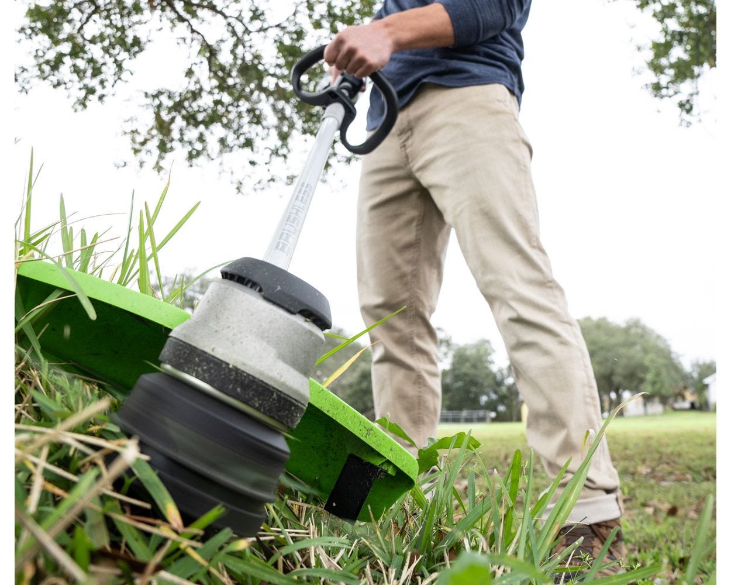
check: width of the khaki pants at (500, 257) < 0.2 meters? no
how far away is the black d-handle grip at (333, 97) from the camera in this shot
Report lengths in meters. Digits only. 1.70
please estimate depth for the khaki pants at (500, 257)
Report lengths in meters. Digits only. 1.83
